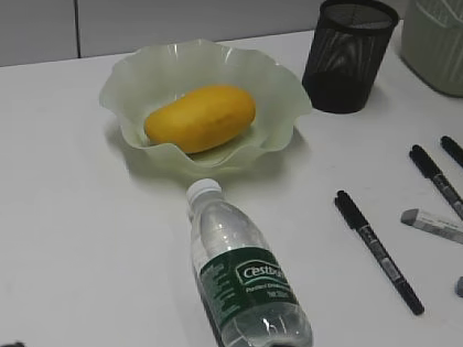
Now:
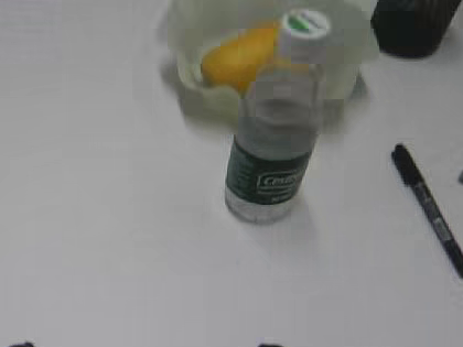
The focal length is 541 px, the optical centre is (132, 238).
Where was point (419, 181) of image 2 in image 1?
[363, 224]
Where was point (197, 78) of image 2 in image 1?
[142, 139]
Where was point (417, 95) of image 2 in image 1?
[352, 144]
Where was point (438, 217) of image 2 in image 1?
[385, 257]
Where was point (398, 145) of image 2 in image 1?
[340, 192]
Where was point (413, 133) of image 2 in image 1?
[353, 179]
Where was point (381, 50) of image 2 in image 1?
[315, 108]
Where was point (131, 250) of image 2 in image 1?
[85, 310]
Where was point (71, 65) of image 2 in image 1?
[17, 134]
